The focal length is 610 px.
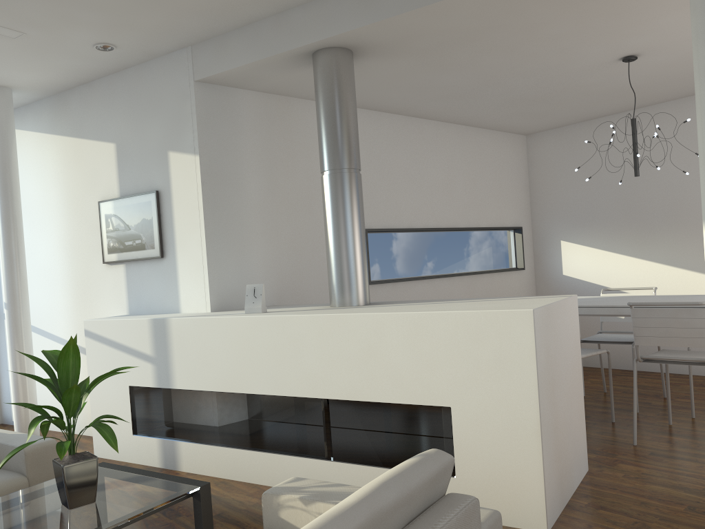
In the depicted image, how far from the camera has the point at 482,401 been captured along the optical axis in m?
2.40

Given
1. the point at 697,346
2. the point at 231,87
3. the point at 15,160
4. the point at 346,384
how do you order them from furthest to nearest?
the point at 15,160
the point at 231,87
the point at 697,346
the point at 346,384

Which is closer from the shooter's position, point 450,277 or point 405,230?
point 405,230

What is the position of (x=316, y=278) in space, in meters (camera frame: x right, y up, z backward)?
(-0.24, 0.01, -4.12)

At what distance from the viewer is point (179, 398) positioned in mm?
3347

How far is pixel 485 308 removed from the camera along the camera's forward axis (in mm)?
2444

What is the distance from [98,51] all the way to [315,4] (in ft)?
4.50

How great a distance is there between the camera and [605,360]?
17.8 ft

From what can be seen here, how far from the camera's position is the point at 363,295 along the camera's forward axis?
3.23 meters

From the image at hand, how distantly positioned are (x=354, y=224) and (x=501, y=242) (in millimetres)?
2850

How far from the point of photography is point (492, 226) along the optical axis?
547 centimetres

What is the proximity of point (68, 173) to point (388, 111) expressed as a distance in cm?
233

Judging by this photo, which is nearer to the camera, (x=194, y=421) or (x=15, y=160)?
(x=194, y=421)

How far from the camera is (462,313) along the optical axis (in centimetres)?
242

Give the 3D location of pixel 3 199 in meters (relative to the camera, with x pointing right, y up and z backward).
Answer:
(-2.30, 0.53, -4.02)

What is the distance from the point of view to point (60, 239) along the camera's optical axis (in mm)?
4339

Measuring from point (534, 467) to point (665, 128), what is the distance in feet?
12.2

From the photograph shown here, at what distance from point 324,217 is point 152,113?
1.38 metres

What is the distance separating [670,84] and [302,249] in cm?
290

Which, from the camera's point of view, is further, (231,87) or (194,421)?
(231,87)

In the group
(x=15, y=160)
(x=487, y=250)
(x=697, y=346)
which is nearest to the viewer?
(x=697, y=346)

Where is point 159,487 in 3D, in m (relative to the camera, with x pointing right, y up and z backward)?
(-0.71, -0.77, -2.26)

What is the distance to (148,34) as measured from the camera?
3.36 meters
